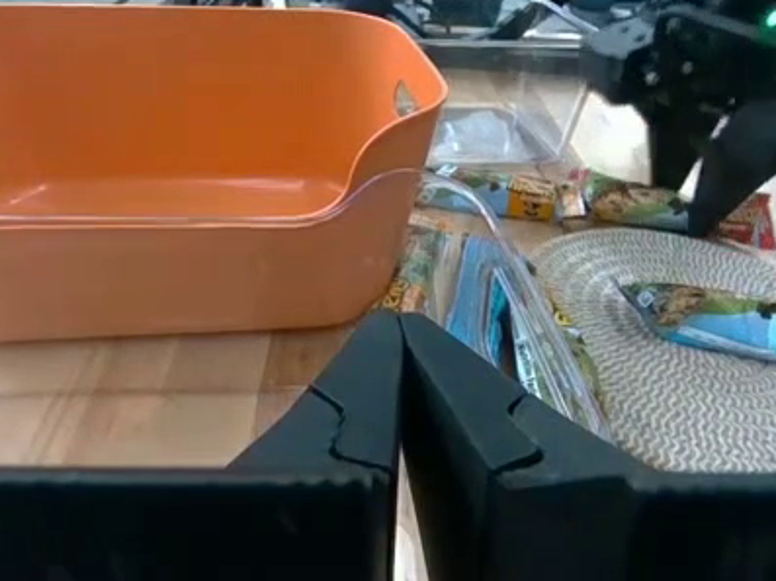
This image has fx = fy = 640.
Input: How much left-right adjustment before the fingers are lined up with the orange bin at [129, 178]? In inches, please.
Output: Something like 6.5in to the left.
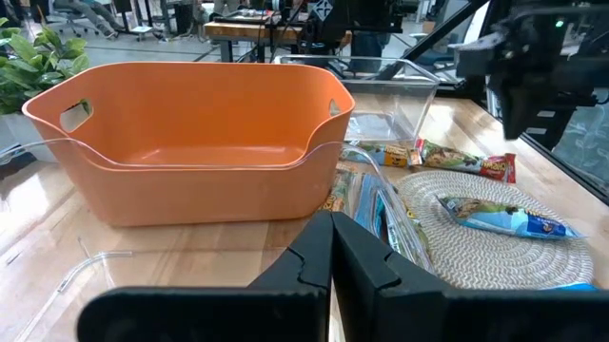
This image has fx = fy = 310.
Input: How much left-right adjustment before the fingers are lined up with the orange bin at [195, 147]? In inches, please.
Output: Something like 6.7in to the left.
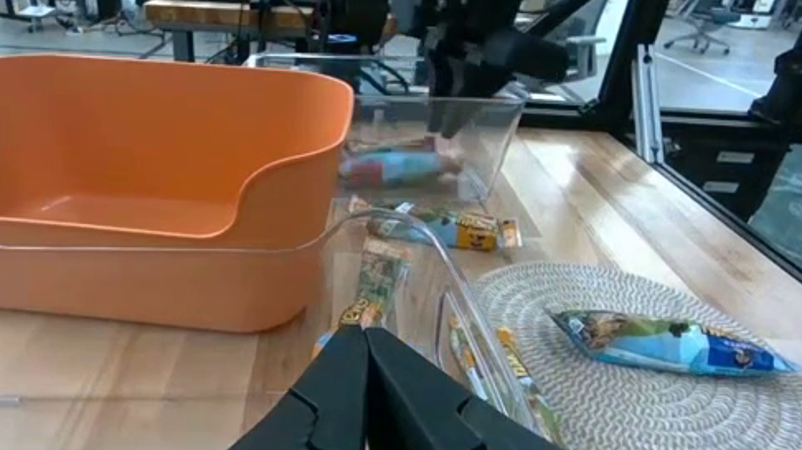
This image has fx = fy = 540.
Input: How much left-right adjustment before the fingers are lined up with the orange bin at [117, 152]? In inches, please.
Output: Something like 7.1in to the left.
